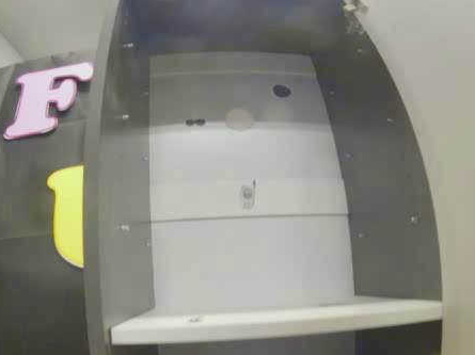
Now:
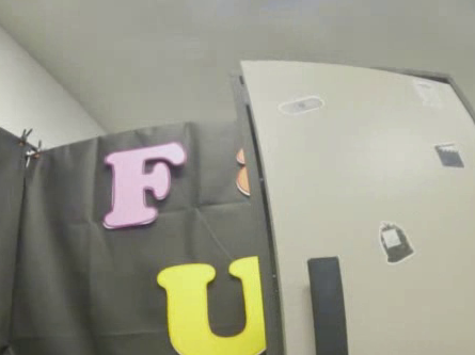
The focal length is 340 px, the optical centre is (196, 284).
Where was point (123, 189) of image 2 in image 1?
[29, 103]
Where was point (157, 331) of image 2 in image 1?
[41, 233]
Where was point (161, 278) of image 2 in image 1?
[51, 181]
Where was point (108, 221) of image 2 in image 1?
[9, 132]
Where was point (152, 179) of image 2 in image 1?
[57, 93]
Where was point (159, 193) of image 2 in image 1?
[62, 105]
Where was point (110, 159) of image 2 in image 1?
[22, 79]
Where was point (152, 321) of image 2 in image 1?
[37, 224]
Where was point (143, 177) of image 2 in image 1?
[50, 92]
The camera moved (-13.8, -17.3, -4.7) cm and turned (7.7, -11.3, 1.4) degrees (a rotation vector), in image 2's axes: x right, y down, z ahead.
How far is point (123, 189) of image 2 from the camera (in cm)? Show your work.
Match in image 1: (29, 103)
Lens distortion: too large to triangulate
Depth by eye ~ 112.6 cm
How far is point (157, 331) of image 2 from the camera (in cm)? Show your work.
Match in image 1: (41, 233)
Lens distortion: too large to triangulate
Depth by eye ~ 97.8 cm
